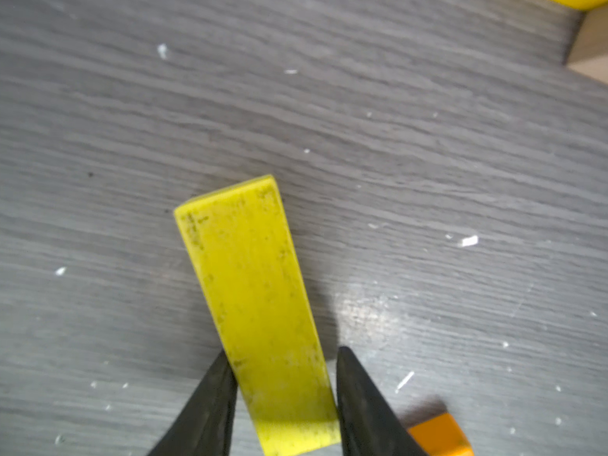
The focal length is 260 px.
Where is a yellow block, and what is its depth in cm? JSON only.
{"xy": [231, 222], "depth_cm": 6.6}
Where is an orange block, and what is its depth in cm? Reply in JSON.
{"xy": [438, 434], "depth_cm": 9.8}
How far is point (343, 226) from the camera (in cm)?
8.4
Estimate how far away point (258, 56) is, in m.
0.072
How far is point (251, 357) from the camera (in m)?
0.075
